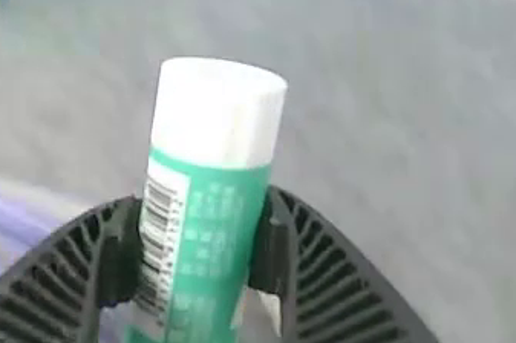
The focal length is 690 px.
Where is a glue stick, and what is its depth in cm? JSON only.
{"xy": [209, 172], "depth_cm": 11.9}
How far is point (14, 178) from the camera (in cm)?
41.9
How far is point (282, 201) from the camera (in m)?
0.126
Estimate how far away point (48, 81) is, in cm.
48.2
